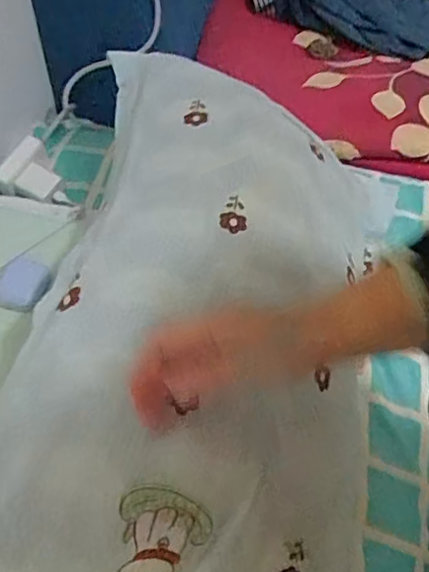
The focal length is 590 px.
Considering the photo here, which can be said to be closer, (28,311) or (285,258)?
(285,258)

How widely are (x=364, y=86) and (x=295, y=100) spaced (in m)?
0.125

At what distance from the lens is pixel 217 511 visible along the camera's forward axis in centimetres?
45.1

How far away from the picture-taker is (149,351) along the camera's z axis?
461 millimetres

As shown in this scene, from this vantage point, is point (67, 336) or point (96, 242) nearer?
point (67, 336)

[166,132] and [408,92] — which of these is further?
[408,92]

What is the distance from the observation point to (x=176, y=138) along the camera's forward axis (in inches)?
25.13

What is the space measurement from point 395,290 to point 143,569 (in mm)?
270

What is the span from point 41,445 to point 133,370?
0.273 feet

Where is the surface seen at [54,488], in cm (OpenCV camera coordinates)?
(-11.1, 14.1, 41.4)

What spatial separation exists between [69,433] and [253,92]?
1.585ft

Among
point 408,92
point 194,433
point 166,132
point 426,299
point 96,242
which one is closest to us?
point 426,299

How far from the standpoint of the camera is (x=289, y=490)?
497mm

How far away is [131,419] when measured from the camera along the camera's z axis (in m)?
0.437

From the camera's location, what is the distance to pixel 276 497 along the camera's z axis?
0.482 metres

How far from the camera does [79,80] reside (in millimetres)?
901

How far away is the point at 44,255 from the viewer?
0.684m

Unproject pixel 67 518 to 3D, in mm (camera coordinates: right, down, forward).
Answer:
(-102, 161, 411)

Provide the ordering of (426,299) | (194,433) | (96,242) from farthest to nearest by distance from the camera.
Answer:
(96,242)
(194,433)
(426,299)

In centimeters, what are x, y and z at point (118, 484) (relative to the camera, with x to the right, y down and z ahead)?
(-6.9, 14.3, 42.7)

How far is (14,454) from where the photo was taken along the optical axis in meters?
0.415

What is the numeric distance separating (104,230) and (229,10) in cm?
68.5

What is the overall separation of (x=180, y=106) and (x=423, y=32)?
1.984 feet
